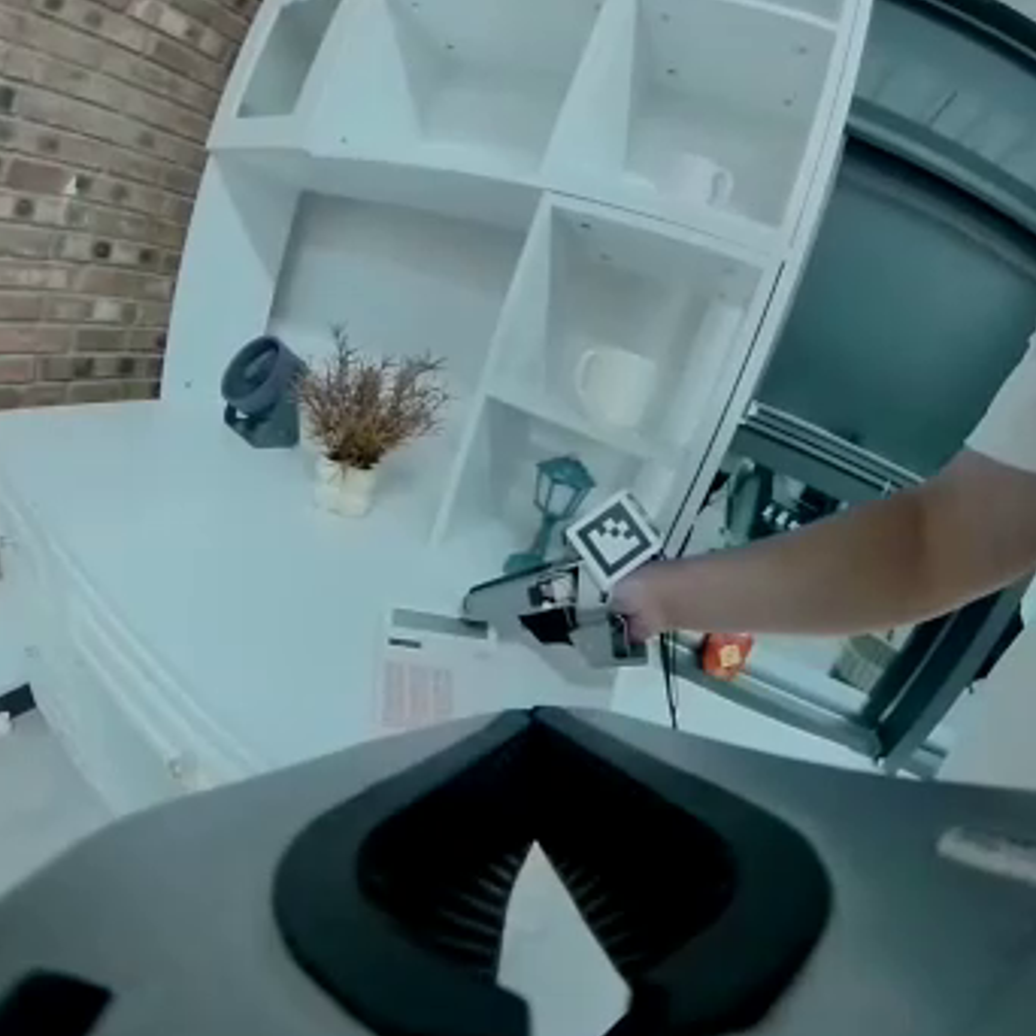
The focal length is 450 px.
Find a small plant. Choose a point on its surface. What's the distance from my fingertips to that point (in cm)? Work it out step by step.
Where the fingertips would meet: pixel (547, 703), depth ≈ 11.0 cm
Small plant: pixel (365, 404), depth ≈ 60.2 cm
Ahead = object depth - fingertip depth = 60.2 - 11.0 = 49.2 cm
Right of the fingertips ≈ -21.5 cm
Down from the fingertips ≈ -17.7 cm
Total distance = sqrt(ahead^2 + right^2 + down^2) = sqrt(49.2^2 + (-21.5)^2 + (-17.7)^2) = 56.5 cm
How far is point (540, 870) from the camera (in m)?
0.282
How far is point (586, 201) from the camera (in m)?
0.487
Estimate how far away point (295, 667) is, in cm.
38.4
